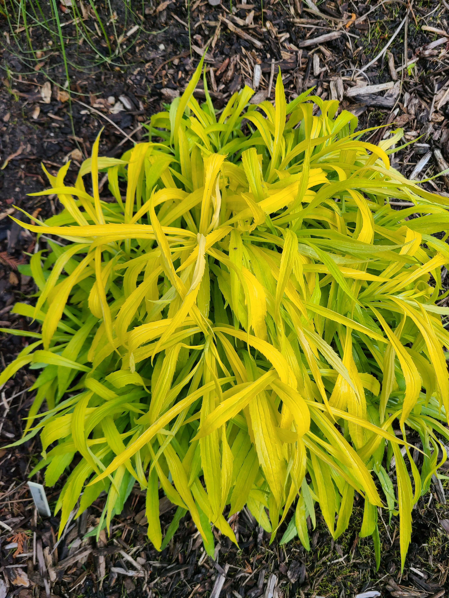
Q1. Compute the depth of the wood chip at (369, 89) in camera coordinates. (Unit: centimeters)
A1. 55.4 cm.

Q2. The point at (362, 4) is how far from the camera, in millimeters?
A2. 549 mm.

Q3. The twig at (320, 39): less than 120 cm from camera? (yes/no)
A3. Yes.

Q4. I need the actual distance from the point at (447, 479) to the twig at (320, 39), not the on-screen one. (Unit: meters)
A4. 0.553 m.

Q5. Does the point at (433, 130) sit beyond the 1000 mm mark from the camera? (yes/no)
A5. No.

